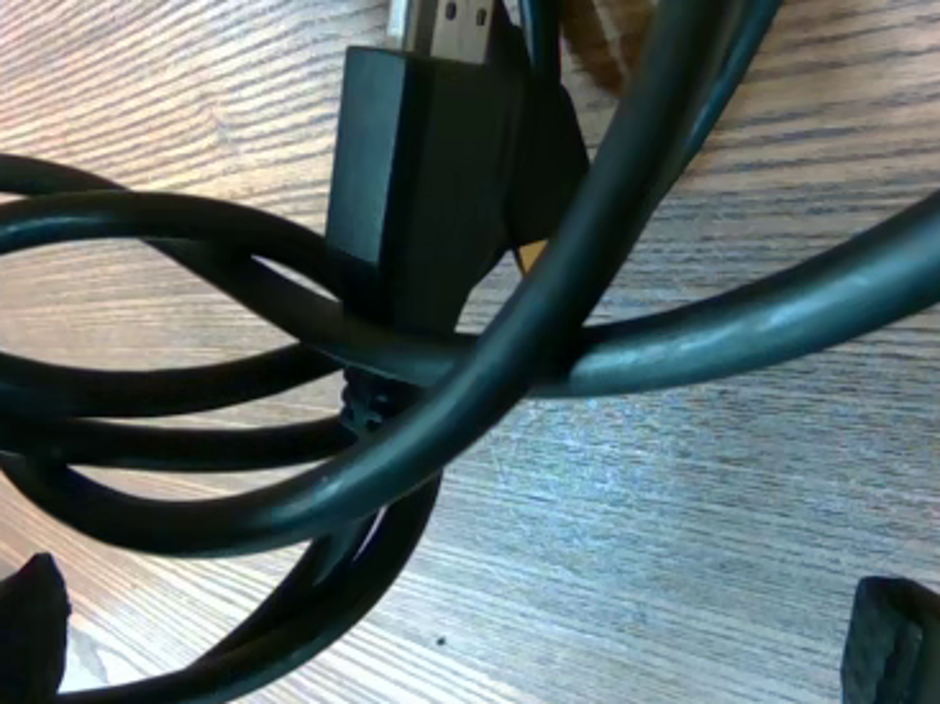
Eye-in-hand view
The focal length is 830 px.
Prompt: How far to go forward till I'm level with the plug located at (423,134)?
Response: approximately 0.7 in

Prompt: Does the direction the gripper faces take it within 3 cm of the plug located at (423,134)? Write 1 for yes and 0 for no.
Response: 0

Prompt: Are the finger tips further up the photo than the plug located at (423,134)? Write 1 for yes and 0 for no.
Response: 0

